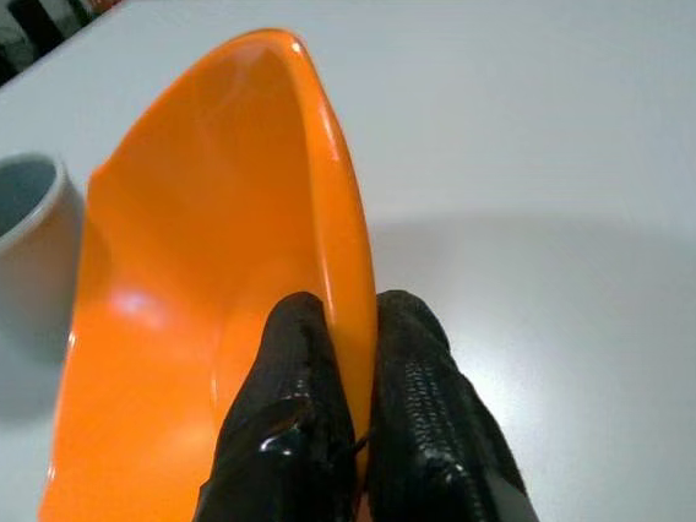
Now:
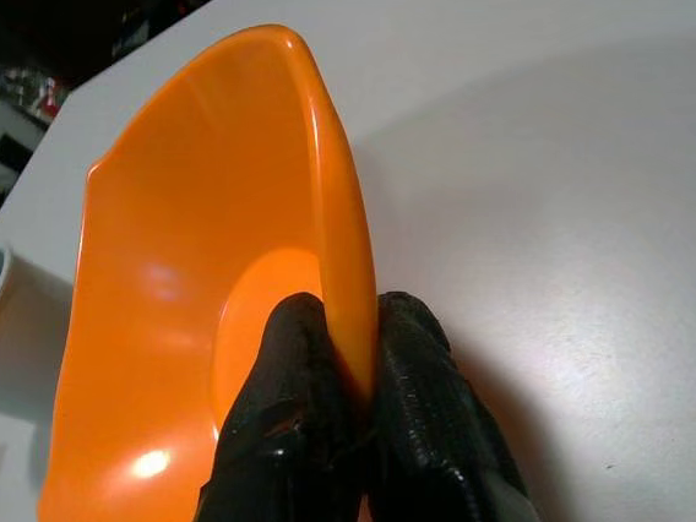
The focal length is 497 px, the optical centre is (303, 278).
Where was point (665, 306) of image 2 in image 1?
out of view
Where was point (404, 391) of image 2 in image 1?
on the gripper
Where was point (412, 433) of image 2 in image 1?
on the gripper
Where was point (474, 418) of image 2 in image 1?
on the gripper
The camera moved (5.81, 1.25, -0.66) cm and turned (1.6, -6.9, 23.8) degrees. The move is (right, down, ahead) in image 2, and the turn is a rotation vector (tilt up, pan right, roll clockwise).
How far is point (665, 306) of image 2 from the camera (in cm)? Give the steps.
Same point in image 1: out of view, so can't triangulate
Estimated depth ≈ 13.8 cm
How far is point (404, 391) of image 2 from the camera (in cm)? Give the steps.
Same point in image 1: it moves with the camera, so can't triangulate
Estimated depth ≈ 6.4 cm
